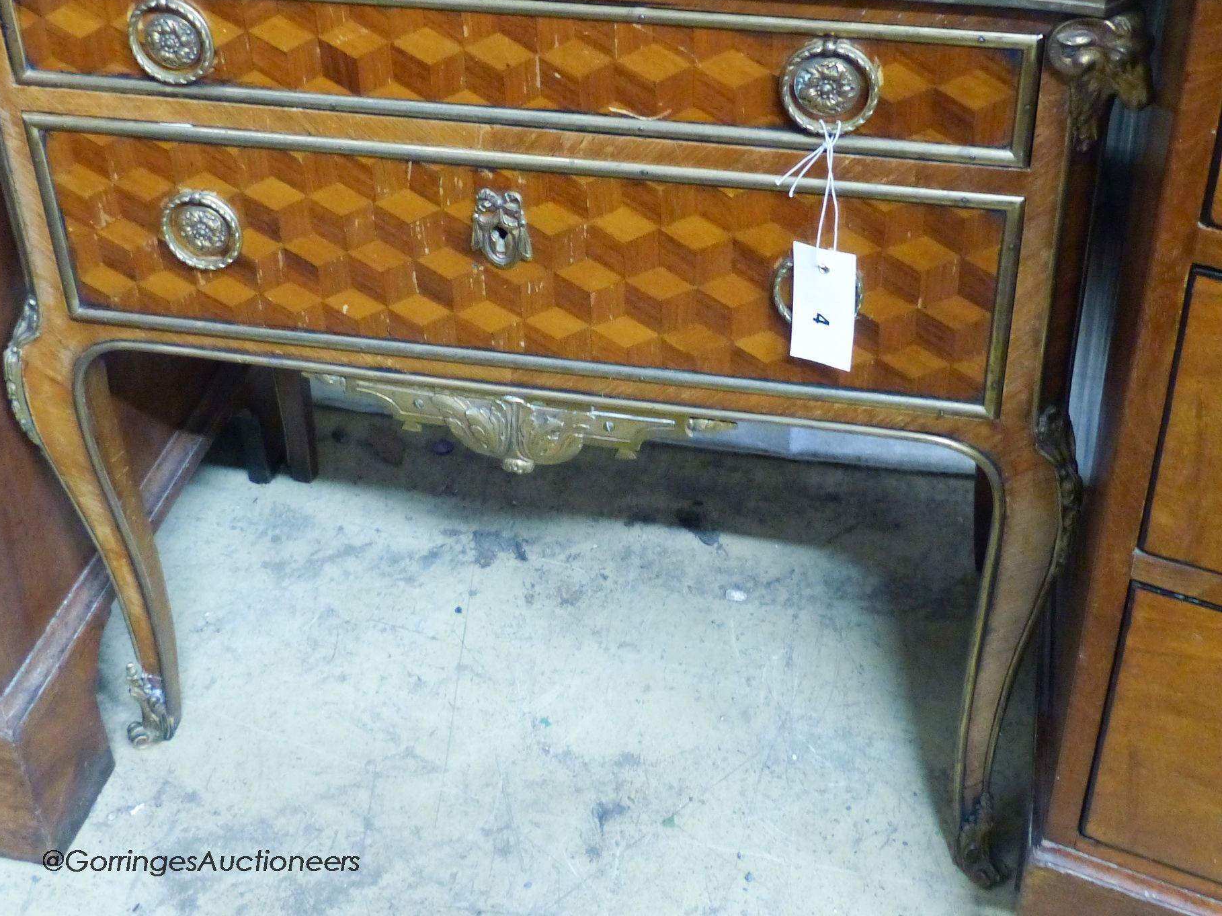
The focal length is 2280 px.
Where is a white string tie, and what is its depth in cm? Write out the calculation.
Position in the image: (830, 180)
Edge pixels: (821, 123), (823, 269)
Apparent size = √((823 - 821)² + (269 - 123)²) = 146 px
Real size ≈ 7.3 cm
Distance = focal length · real size / apparent size = 2280 · 7.3 / 146 = 114.0 cm
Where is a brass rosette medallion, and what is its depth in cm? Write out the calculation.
Position in the image: (830, 85)
Edge pixels: (778, 88), (881, 84)
Apparent size = √((881 - 778)² + (88 - 84)²) = 103 px
Real size ≈ 5.1 cm
Distance = focal length · real size / apparent size = 2280 · 5.1 / 103 = 112.9 cm
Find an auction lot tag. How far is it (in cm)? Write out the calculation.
Position in the image: (823, 305)
Edge pixels: (819, 248), (827, 365)
Apparent size = √((827 - 819)² + (365 - 248)²) = 117 px
Real size ≈ 6.0 cm
Distance = focal length · real size / apparent size = 2280 · 6.0 / 117 = 116.9 cm
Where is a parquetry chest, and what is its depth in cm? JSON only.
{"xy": [557, 89], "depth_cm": 115.5}
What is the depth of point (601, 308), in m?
1.218
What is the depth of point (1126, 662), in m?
1.192
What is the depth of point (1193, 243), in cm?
107.5
